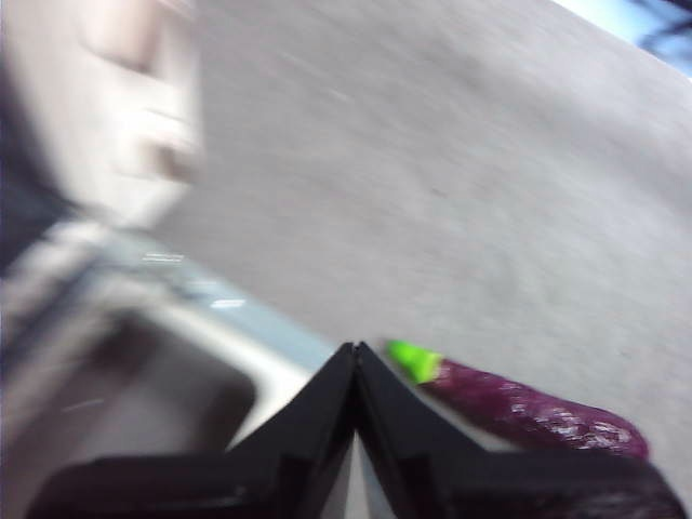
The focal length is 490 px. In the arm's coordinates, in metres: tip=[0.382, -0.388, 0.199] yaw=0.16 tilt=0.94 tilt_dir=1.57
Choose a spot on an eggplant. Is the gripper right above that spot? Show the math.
Eggplant: at (530, 416)
Going straight down, the gripper lands at: (288, 487)
Offset right in the picture ≈ 0.142 m
Offset up in the picture ≈ 0.039 m
Picture right, in the arm's axes = (cos(yaw), sin(yaw)) = (cos(0.16), sin(0.16)) = (0.987, 0.159)
Picture up, in the arm's axes = (-sin(yaw), cos(yaw)) = (-0.159, 0.987)
Move = offset right × picture right + offset up × picture up = 0.142 × (0.987, 0.159) + 0.039 × (-0.159, 0.987) = (0.134, 0.061) m
New position = tip + move = (0.382, -0.388) + (0.134, 0.061) = (0.516, -0.327) m
Distance to move = √(0.134² + 0.061²) = 0.147 m
Lined up (within 0.02 m)? 0.147 ≥ 0.02, so no
